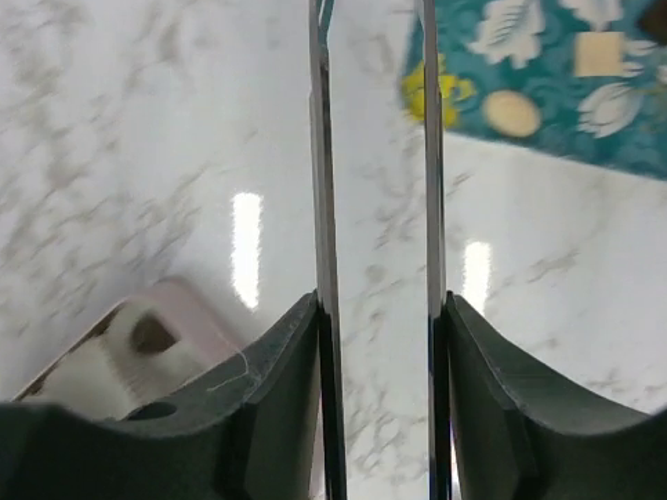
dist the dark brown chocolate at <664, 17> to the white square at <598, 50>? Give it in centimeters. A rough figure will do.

Roughly 5 cm

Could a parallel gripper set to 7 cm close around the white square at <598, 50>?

Yes

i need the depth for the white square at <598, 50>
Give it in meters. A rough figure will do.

Roughly 0.34 m

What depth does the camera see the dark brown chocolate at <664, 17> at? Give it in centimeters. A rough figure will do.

Roughly 34 cm

